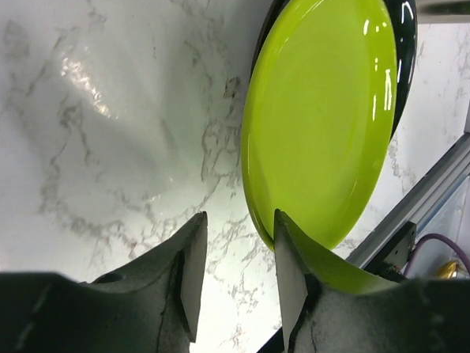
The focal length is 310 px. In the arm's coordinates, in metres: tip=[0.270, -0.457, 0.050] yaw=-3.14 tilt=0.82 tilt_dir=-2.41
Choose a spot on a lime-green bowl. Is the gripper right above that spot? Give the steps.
Lime-green bowl: at (318, 114)
Where the gripper would land: (200, 195)
Offset right in the picture ≈ 0.081 m
Offset up in the picture ≈ 0.039 m
Picture right, in the arm's axes = (cos(yaw), sin(yaw)) = (cos(-3.14), sin(-3.14)) = (-1.000, -0.002)
Picture up, in the arm's axes = (-sin(yaw), cos(yaw)) = (0.002, -1.000)
Move = offset right × picture right + offset up × picture up = 0.081 × (-1.000, -0.002) + 0.039 × (0.002, -1.000) = (-0.081, -0.039) m
Goal = tip + move = (0.270, -0.457) + (-0.081, -0.039) = (0.189, -0.496) m
Length of the move = √((-0.081)² + (-0.039)²) = 0.090 m
Lined up (within 0.02 m)? 0.090 ≥ 0.02, so no
